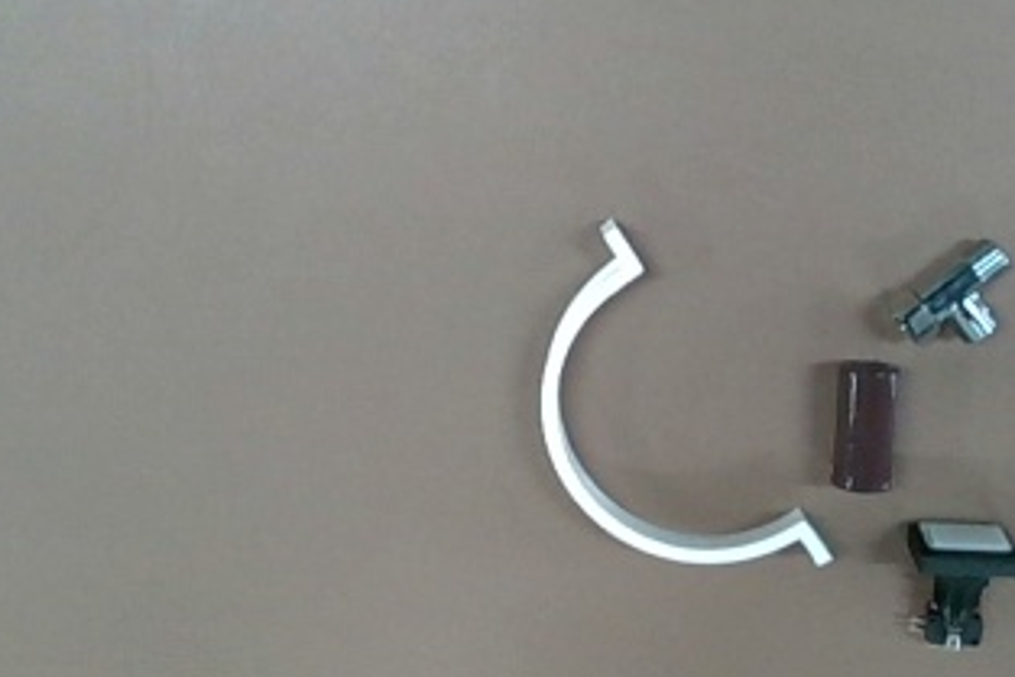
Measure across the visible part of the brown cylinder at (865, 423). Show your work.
Real size ≈ 6.4 cm
Edges: (861, 491), (869, 362)
Size in the image = √((869 − 861)² + (491 − 362)²) = 129 px
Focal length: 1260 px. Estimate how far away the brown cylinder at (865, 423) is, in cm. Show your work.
Depth = focal length × real size / size in the image = 1260 × 6.4 / 129 = 62.5 cm
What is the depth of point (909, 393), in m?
0.63
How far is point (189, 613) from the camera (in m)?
0.67
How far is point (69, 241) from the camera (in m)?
0.63
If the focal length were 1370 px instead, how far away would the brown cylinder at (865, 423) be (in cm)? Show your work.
Depth = focal length × real size / size in the image = 1370 × 6.4 / 129 = 68.0 cm
